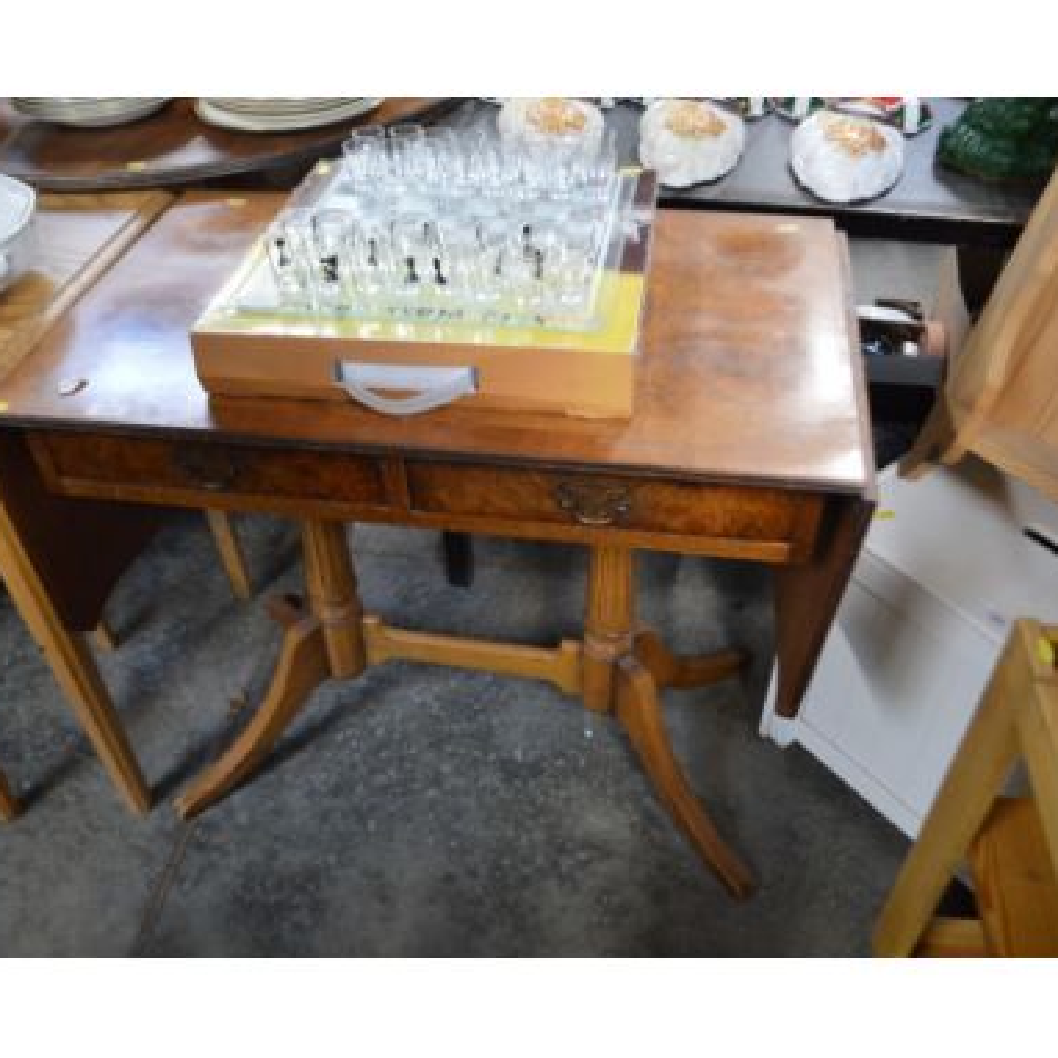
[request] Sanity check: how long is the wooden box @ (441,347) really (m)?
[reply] Best guess, 0.430 metres.
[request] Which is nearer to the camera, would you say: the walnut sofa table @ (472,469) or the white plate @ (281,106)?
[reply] The nearer one is the walnut sofa table.
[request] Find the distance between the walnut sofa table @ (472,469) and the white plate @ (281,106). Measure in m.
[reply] Approximately 0.738 metres.
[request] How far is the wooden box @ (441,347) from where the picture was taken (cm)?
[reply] 134.4 centimetres.
